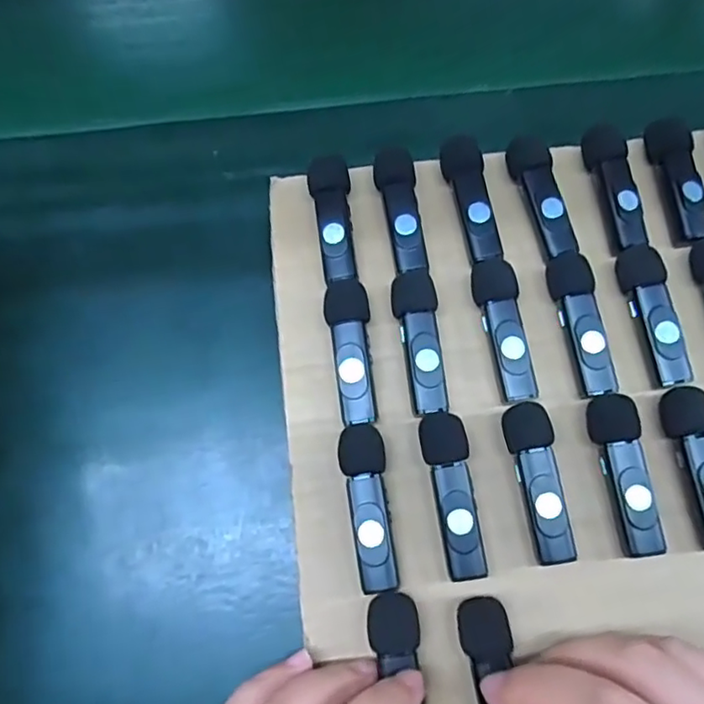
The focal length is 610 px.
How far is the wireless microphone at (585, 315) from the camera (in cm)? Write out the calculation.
Edge pixels: (563, 252), (599, 395)
Physical span parallel to the image plane ≈ 6.5 cm
Span in the image = √((599 − 563)² + (395 − 252)²) = 147 px
Depth = focal length × physical span / span in the image = 610 × 6.5 / 147 = 27.0 cm
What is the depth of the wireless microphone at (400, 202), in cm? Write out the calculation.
Edge pixels: (390, 148), (408, 271)
Physical span parallel to the image plane ≈ 5.8 cm
Span in the image = √((408 − 390)² + (271 − 148)²) = 124 px
Depth = focal length × physical span / span in the image = 610 × 5.8 / 124 = 28.5 cm
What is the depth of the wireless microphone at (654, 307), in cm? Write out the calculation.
Edge pixels: (633, 245), (673, 385)
Physical span parallel to the image plane ≈ 6.4 cm
Span in the image = √((673 − 633)² + (385 − 245)²) = 146 px
Depth = focal length × physical span / span in the image = 610 × 6.4 / 146 = 26.7 cm
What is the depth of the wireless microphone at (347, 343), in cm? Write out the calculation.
Edge pixels: (341, 280), (365, 423)
Physical span parallel to the image plane ≈ 6.3 cm
Span in the image = √((365 − 341)² + (423 − 280)²) = 145 px
Depth = focal length × physical span / span in the image = 610 × 6.3 / 145 = 26.5 cm
